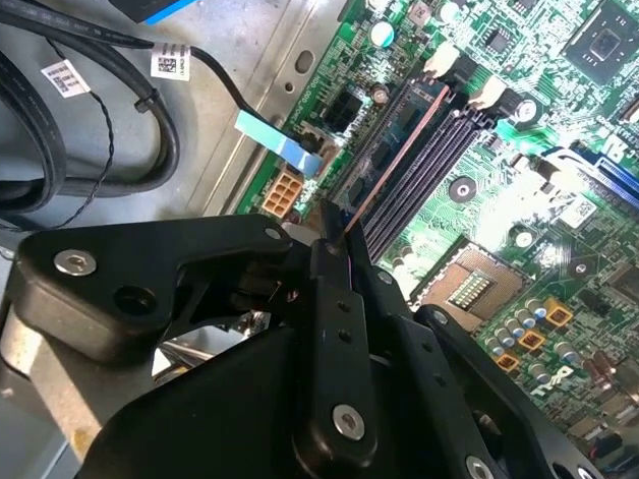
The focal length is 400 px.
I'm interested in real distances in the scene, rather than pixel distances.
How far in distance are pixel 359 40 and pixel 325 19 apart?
0.060 ft

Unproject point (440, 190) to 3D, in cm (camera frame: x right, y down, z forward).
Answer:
(5.2, -2.1, 17.5)

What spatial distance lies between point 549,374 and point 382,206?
14.6 cm

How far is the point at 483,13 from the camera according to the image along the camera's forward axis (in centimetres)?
14.4

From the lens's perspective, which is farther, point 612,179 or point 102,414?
point 612,179

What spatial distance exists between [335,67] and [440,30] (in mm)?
40

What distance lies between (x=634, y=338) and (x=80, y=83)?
291 mm

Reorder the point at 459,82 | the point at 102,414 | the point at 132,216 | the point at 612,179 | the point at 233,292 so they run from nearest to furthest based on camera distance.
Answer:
the point at 102,414 → the point at 233,292 → the point at 459,82 → the point at 612,179 → the point at 132,216

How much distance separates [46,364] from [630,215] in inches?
8.65

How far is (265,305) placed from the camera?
0.113 meters

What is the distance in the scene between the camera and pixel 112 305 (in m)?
0.066

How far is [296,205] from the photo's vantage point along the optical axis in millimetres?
173

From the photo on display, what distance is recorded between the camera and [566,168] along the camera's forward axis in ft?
0.531

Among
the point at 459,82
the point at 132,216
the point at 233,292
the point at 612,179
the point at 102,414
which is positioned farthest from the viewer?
the point at 132,216

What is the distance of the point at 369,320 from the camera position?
10.7 cm

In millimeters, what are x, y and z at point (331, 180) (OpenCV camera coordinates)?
(5, -25, 170)

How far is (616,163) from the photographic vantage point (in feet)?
0.523

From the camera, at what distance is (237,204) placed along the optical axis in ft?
0.598

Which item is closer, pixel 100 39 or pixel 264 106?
pixel 100 39

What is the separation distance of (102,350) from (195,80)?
0.134m

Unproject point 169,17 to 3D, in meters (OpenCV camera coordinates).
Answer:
(-0.059, -0.088, 0.157)

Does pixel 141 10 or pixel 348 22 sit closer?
pixel 141 10

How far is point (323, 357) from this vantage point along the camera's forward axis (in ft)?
0.244
